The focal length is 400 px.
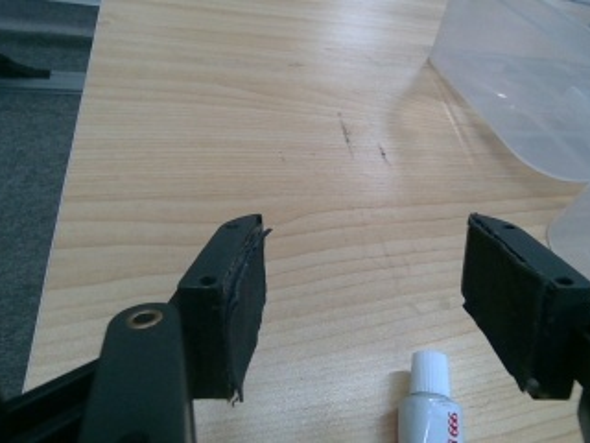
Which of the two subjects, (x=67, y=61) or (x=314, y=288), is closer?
(x=314, y=288)

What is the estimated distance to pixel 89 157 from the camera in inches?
8.04

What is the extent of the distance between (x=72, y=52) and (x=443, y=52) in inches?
46.99

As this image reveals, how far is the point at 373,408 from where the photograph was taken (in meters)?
0.151

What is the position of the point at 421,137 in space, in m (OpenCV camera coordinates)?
(0.085, -0.056, 0.262)

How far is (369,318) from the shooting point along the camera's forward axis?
0.571 feet

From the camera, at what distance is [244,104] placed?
25.0 centimetres

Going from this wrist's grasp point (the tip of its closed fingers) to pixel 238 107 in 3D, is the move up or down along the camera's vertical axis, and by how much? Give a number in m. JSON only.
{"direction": "up", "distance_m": 0.077}

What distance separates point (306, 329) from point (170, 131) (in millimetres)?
133

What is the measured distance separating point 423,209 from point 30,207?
0.873 meters

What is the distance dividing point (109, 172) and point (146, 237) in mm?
44

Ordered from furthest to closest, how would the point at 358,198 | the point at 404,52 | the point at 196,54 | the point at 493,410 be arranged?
1. the point at 404,52
2. the point at 196,54
3. the point at 358,198
4. the point at 493,410

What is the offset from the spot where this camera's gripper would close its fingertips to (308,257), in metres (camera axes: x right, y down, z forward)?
(-0.011, 0.009, 0.076)

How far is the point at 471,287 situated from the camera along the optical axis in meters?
0.097

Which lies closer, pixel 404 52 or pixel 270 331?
pixel 270 331

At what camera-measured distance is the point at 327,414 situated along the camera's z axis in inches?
5.81

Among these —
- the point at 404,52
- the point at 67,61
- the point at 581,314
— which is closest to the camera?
the point at 581,314

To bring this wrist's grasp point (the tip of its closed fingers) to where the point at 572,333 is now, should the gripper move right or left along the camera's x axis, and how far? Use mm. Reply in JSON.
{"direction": "right", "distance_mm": 33}

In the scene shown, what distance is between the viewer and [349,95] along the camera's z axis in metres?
0.277

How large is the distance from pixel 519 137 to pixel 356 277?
0.568 ft

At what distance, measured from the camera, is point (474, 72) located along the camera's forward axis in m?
0.292

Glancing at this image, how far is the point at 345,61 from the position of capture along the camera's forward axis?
305mm

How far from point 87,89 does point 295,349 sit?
0.619ft

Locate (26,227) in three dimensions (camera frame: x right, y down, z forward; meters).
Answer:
(-0.523, 0.013, 0.817)

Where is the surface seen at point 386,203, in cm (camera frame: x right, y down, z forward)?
(5.1, -1.0, 21.8)

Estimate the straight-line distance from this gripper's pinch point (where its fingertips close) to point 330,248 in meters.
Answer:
0.082

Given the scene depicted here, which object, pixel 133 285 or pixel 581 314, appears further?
pixel 133 285
